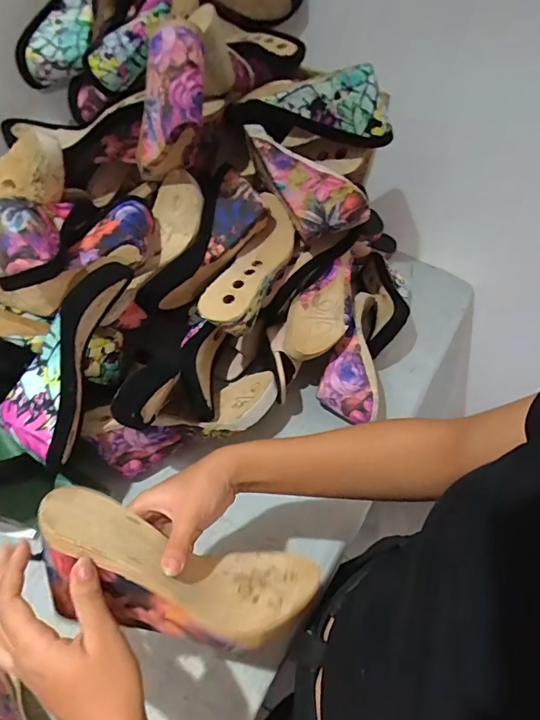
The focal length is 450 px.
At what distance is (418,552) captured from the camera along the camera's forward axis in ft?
0.827

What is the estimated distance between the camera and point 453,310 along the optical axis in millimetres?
814

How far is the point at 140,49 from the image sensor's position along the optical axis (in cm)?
53.8

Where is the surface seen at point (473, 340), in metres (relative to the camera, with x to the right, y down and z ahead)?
(0.404, -0.038, 0.901)

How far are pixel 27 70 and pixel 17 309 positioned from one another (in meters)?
0.323

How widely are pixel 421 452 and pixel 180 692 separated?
338 mm

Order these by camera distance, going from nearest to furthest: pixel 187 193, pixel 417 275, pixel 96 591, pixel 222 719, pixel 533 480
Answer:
pixel 533 480 → pixel 96 591 → pixel 222 719 → pixel 187 193 → pixel 417 275

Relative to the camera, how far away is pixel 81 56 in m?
0.565

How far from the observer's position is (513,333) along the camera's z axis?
76.2 cm

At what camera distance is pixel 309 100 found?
579mm

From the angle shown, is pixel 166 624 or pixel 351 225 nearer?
pixel 166 624

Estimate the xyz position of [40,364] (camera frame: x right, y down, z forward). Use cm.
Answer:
(-24.2, 0.5, 46.6)

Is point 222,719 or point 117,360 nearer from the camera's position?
point 222,719

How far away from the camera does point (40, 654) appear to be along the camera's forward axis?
261 millimetres

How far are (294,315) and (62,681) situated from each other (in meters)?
0.443

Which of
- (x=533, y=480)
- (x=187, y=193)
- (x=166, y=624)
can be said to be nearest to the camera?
(x=533, y=480)

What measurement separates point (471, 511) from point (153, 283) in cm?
44.9

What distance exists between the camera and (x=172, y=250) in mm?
587

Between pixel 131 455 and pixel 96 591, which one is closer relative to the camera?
pixel 96 591

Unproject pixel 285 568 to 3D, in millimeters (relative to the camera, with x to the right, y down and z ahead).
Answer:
(14, 188, 402)

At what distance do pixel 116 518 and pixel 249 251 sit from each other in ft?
1.328

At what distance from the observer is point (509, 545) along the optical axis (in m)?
0.196

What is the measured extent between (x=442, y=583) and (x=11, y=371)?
0.545 m
